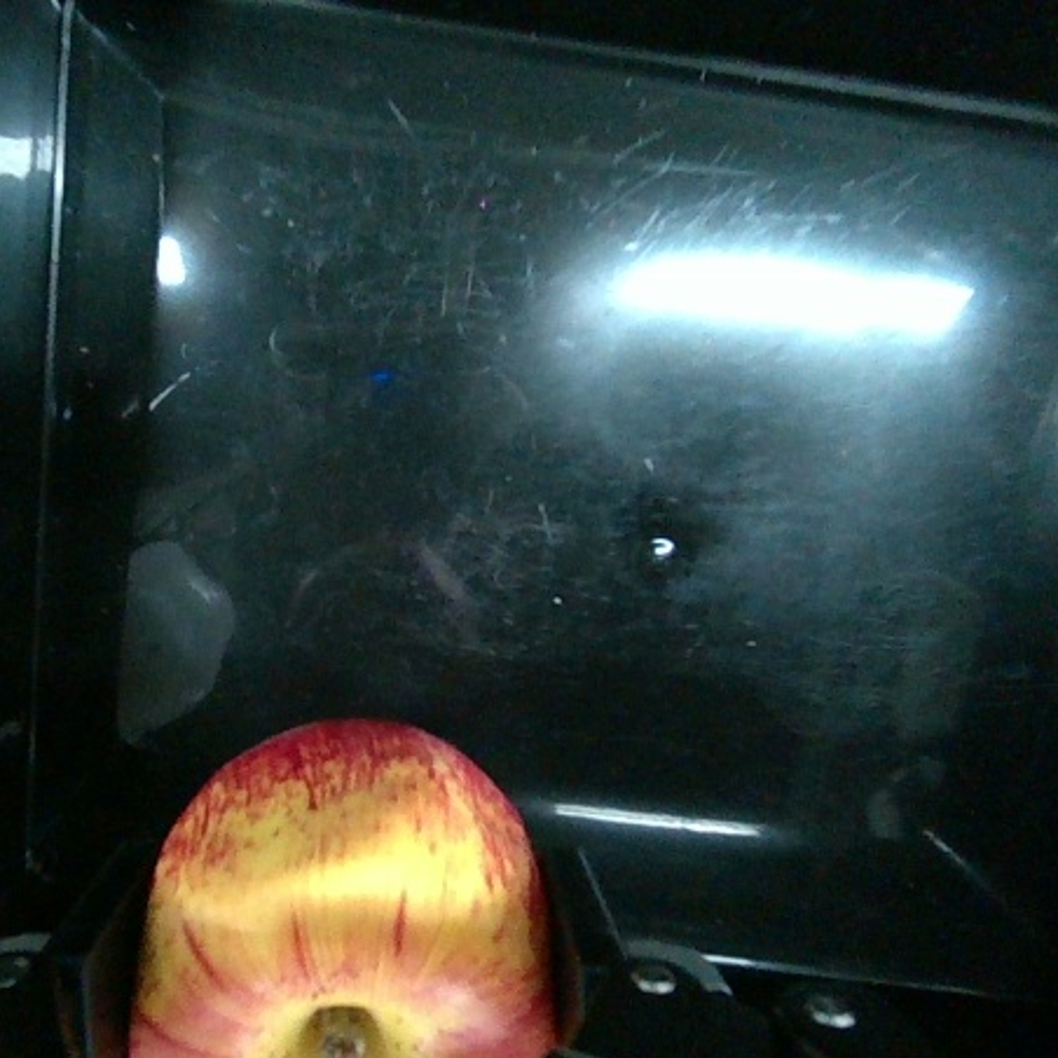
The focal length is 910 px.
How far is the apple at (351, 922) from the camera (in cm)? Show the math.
Actual size ≈ 5.8 cm
Edges: (146, 922), (548, 922)
Size in the image = 548 − 146 = 402 px
Distance from the camera = focal length × actual size / size in the image = 910 × 5.8 / 402 = 13.1 cm
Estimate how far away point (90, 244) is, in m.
0.201
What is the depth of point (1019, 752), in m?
0.229
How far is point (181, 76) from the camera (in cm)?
19.3
